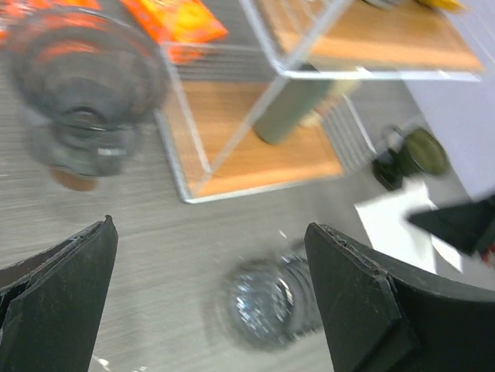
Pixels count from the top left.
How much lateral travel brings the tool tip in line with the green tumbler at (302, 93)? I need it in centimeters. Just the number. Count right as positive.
+11.3
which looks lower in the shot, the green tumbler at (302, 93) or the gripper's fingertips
the gripper's fingertips
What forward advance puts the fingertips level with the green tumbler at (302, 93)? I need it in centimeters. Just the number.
29.3
